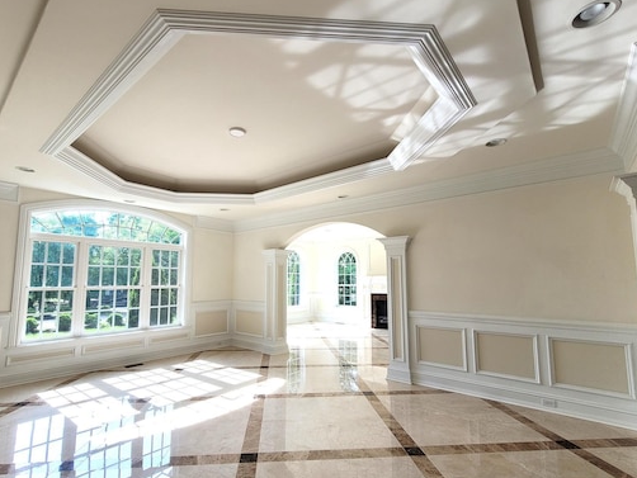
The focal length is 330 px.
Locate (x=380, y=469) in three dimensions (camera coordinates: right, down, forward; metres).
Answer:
(0.43, 1.63, 2.29)

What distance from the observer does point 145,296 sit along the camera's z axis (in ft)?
17.4

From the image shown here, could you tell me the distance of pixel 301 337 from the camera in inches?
286

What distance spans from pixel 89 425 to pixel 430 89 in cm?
404

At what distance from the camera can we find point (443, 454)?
252 centimetres

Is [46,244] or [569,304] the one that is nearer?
[569,304]

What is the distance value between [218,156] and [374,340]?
5125 millimetres

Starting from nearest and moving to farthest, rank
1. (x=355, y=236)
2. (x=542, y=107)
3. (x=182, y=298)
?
(x=542, y=107) < (x=182, y=298) < (x=355, y=236)

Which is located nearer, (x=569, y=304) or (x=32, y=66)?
(x=32, y=66)

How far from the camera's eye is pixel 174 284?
5.76m

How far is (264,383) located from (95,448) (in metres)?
1.94

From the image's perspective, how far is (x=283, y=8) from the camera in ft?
4.82

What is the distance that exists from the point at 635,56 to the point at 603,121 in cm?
91

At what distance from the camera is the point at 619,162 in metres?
3.21

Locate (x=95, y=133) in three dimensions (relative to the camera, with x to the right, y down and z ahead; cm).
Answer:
(-217, -102, 310)

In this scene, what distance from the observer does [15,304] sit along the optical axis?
3.97 m

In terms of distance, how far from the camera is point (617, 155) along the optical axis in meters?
3.21

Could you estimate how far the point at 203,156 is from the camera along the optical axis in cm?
372

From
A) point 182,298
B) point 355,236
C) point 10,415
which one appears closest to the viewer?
point 10,415

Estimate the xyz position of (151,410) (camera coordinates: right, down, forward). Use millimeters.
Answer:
(-1708, 1747, 3200)

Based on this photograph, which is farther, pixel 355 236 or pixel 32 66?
pixel 355 236

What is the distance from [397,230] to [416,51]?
2908 millimetres

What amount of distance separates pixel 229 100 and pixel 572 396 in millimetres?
4133
